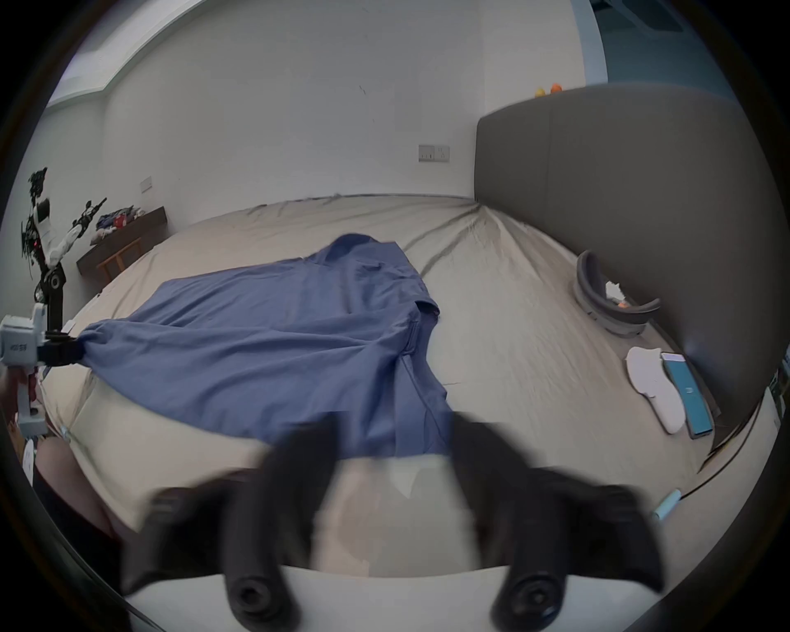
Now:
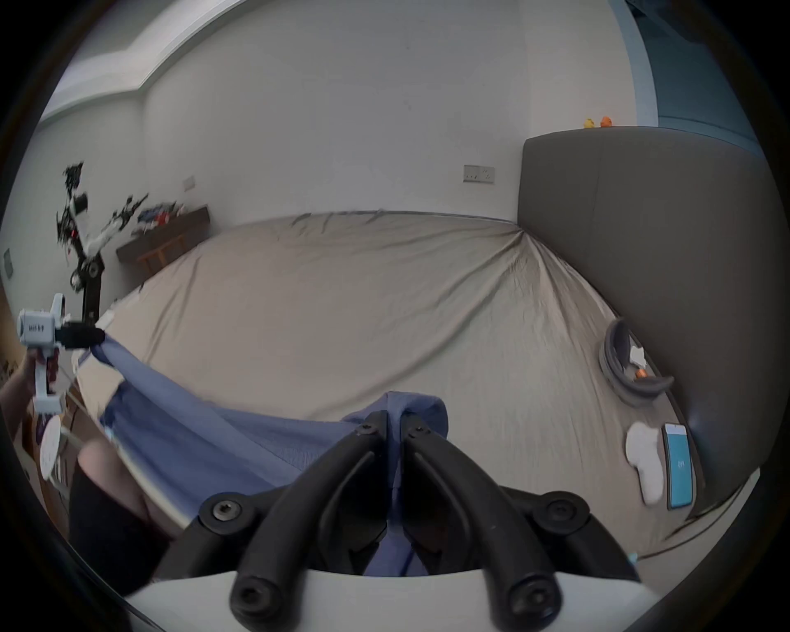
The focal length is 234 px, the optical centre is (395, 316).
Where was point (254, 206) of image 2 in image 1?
[210, 202]
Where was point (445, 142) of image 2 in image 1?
[399, 123]
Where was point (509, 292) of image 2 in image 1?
[470, 245]
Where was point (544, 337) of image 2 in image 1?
[512, 277]
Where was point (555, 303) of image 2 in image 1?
[519, 252]
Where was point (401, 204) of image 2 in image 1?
[357, 187]
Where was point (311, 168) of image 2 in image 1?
[266, 158]
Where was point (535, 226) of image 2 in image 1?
[492, 197]
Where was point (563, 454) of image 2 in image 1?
[561, 381]
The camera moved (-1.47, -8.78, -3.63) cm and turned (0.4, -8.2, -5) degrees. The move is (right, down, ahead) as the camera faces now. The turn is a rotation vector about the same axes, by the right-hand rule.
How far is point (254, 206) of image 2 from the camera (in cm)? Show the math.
Match in image 1: (210, 202)
Lens distortion: too large to triangulate
Estimated depth ≈ 133.7 cm
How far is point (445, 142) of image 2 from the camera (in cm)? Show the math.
Match in image 1: (399, 123)
Lens distortion: too large to triangulate
Estimated depth ≈ 100.3 cm
